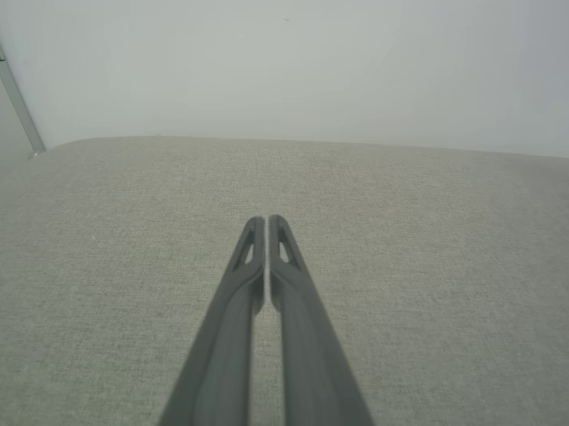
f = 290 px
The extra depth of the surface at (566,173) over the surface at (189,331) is 216 mm.
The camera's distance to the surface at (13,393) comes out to 158 mm.
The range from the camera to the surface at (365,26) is 511 mm.
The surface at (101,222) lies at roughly 271 mm from the camera.
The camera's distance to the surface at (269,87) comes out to 577 mm.
